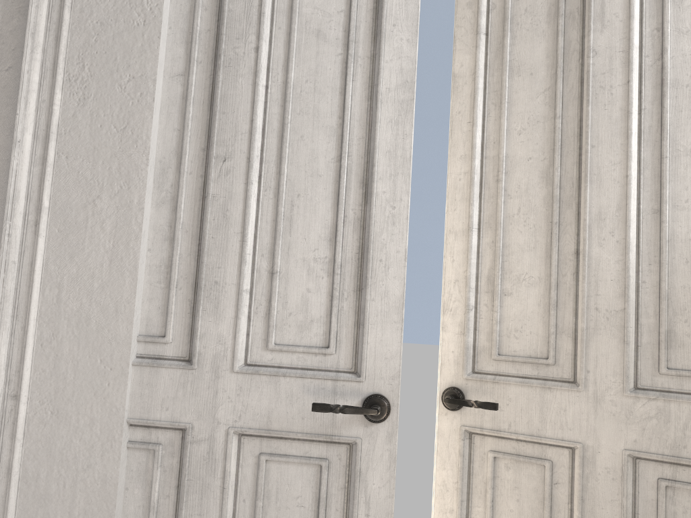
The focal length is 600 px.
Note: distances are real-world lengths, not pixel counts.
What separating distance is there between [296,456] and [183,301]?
56 centimetres

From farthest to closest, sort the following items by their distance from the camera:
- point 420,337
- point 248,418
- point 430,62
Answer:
point 420,337 > point 430,62 > point 248,418

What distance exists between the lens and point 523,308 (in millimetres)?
1951

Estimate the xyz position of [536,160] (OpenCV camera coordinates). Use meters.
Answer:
(0.63, -0.35, 1.99)

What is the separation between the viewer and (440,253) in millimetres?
42396

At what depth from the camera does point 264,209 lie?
179cm

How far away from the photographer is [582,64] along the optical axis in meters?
1.95

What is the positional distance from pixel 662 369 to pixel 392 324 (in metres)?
0.79

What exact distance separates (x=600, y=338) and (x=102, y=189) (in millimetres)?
1572

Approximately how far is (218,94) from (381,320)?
2.76 ft

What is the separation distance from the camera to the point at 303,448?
170 cm

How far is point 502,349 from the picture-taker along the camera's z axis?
77.6 inches

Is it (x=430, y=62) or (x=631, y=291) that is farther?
(x=430, y=62)

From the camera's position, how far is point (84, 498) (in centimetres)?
172

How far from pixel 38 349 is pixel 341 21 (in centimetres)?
134

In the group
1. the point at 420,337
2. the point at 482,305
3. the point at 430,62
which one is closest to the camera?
the point at 482,305

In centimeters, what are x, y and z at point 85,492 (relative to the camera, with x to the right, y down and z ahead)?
(-75, 66, 172)

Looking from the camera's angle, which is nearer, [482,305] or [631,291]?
[631,291]

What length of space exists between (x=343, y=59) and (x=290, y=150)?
0.32 metres

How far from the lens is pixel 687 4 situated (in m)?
1.81

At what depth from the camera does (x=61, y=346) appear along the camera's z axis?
1.77 m

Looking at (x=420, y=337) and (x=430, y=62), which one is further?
(x=420, y=337)

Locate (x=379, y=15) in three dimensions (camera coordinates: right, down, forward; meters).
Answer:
(0.10, -0.75, 1.80)
